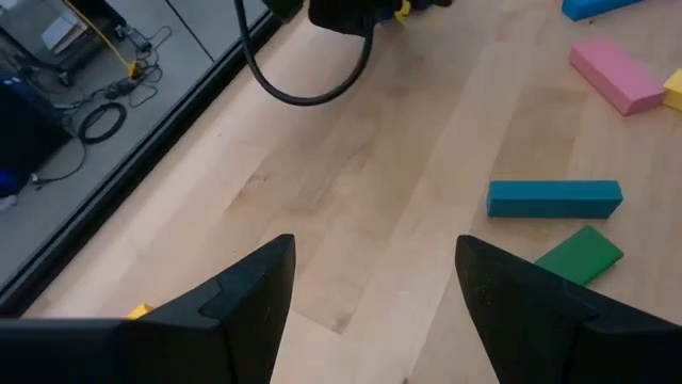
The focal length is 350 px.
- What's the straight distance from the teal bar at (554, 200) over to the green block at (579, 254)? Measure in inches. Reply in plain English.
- The vector from the teal bar at (554, 200) to the green block at (579, 254) has a length of 1.3 in.
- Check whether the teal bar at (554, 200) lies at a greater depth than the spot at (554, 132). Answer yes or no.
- No
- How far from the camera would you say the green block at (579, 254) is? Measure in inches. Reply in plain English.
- The camera sees the green block at (579, 254) at a depth of 7.7 in.
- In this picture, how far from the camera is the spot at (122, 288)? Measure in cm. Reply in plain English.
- The camera is separated from the spot at (122, 288) by 27.6 cm.
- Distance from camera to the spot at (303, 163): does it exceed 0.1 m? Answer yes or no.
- Yes
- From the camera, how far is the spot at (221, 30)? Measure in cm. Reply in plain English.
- From the lens, the spot at (221, 30) is about 227.9 cm away.
